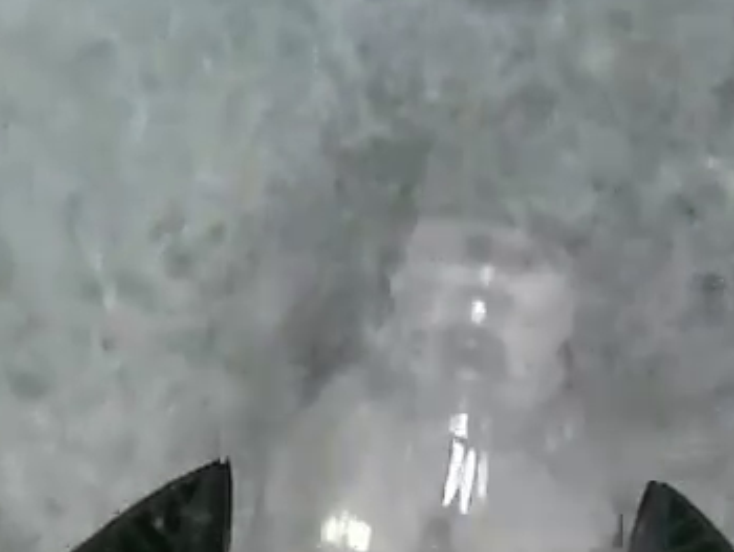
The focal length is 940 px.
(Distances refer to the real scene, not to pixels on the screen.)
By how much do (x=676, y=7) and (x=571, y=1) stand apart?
13 mm

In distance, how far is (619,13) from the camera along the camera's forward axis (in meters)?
0.12

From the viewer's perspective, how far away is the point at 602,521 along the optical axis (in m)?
0.13

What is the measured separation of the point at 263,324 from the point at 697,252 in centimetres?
5.8

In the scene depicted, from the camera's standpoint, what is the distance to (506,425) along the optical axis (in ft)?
0.44

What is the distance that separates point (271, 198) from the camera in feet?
0.41

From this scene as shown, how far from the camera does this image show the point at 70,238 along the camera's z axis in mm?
124

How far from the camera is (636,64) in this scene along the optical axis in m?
0.12

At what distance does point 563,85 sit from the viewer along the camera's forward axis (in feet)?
0.40

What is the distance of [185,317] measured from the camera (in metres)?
0.13

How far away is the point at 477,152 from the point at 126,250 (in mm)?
47

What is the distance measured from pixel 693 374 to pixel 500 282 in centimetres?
2.9

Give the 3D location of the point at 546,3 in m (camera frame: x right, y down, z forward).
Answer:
(0.022, -0.033, 0.118)

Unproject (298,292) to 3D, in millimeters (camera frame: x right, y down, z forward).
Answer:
(-9, 2, 128)

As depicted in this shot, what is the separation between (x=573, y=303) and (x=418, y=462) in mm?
31

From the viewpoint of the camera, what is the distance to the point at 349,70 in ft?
0.39

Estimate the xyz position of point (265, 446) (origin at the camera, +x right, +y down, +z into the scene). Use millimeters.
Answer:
(-15, 24, 133)
